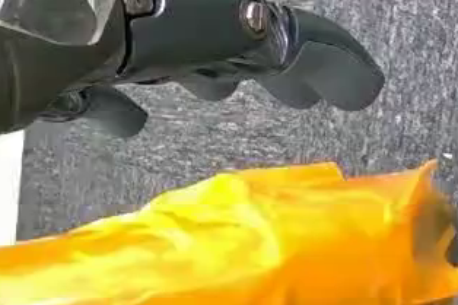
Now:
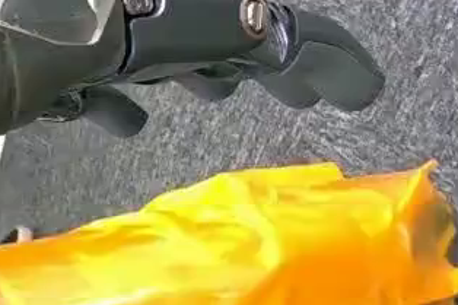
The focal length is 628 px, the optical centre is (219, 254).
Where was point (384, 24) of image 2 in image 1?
[324, 128]
